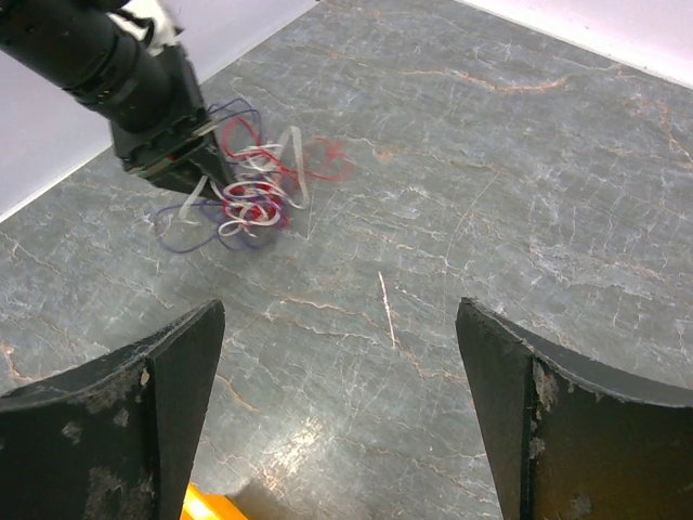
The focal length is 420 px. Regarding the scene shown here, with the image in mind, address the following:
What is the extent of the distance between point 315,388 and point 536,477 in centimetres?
24.4

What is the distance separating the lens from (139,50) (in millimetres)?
278

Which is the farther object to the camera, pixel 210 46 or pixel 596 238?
pixel 210 46

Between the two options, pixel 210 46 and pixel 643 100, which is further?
pixel 210 46

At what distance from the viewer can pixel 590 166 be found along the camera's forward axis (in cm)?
39.6

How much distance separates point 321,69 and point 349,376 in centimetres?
37.2

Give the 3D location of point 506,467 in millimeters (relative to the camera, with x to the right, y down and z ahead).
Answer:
(42, 53, 108)

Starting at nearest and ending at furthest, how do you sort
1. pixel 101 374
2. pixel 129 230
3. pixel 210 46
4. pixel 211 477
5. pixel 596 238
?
pixel 101 374
pixel 211 477
pixel 596 238
pixel 129 230
pixel 210 46

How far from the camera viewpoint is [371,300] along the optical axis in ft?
1.16

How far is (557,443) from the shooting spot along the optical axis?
0.270 feet

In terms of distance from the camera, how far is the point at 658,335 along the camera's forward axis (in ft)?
1.02

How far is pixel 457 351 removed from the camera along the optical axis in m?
0.32

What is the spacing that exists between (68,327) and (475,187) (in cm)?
39.1

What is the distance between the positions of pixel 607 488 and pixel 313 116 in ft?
1.50

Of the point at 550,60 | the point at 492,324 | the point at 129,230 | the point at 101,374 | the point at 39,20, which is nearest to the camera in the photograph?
the point at 101,374

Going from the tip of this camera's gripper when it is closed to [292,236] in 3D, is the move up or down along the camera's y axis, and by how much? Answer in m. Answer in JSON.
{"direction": "up", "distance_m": 0.040}

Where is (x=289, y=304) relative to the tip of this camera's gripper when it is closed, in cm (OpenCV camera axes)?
(-4.4, 1.9, 20.9)

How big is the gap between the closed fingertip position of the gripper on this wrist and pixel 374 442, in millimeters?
186

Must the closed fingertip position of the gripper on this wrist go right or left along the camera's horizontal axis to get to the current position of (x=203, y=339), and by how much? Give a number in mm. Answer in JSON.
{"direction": "left", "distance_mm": 41}

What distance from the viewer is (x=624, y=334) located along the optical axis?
1.036 ft

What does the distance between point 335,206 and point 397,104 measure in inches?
5.95

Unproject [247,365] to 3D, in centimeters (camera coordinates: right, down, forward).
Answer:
(-7.7, 8.4, 33.7)

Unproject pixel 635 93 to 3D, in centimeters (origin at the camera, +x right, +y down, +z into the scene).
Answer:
(30.3, -17.4, 43.6)

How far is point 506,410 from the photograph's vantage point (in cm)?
10.7

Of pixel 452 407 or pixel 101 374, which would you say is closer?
pixel 101 374

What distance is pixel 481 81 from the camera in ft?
1.54

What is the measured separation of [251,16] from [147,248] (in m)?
0.40
